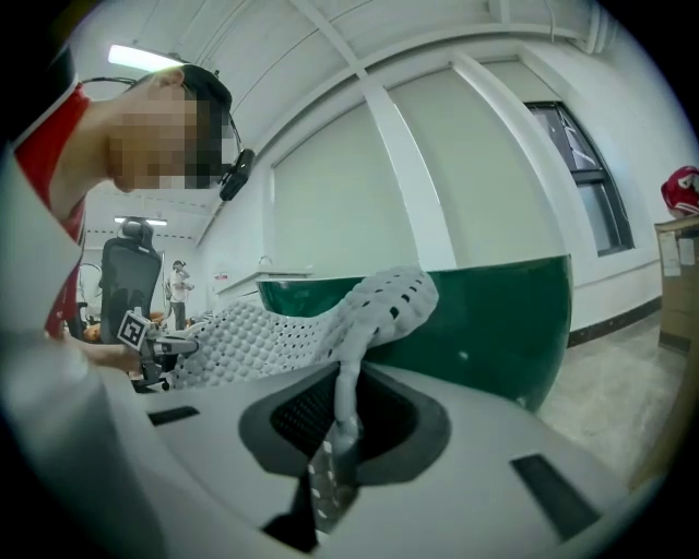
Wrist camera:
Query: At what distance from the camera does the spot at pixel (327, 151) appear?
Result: 1.4 m, roughly.
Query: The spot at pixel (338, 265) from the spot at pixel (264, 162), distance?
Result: Somewhere around 2.0 m.
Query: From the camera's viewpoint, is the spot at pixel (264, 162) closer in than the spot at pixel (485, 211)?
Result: No.
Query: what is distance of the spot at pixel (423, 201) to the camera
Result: Depth: 0.9 m.
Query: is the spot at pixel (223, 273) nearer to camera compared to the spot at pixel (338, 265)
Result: No.
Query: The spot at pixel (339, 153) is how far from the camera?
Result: Roughly 1.3 m.
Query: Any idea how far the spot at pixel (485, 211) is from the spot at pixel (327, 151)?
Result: roughly 1.5 m
